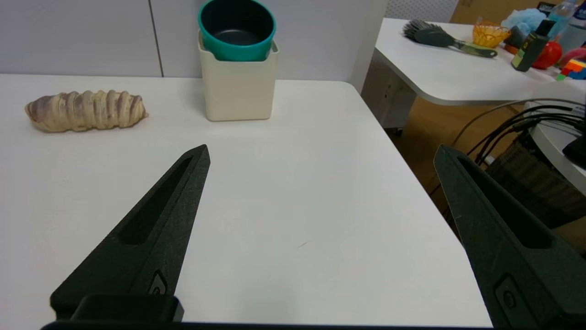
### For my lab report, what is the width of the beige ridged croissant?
2.2in

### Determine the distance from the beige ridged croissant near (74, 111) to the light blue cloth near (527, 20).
52.7in

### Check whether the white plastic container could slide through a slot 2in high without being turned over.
no

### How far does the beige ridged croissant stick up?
1.7in

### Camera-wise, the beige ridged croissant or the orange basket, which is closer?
the beige ridged croissant

